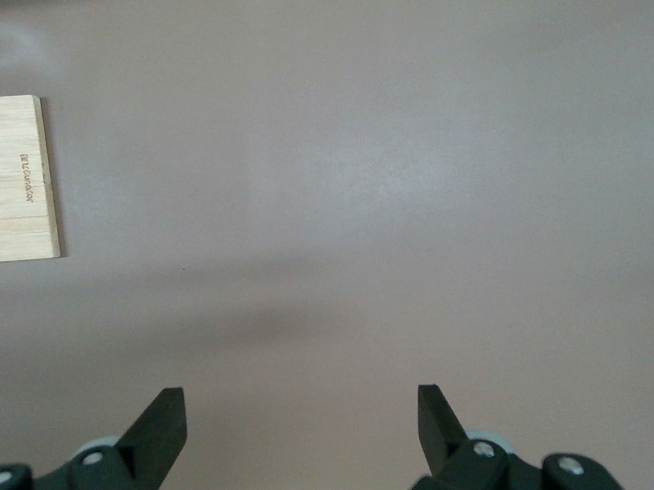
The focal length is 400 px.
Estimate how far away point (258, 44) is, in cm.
56.7
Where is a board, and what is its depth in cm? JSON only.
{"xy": [28, 222], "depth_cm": 57.3}
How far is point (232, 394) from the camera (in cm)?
61.7
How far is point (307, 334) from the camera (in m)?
0.61
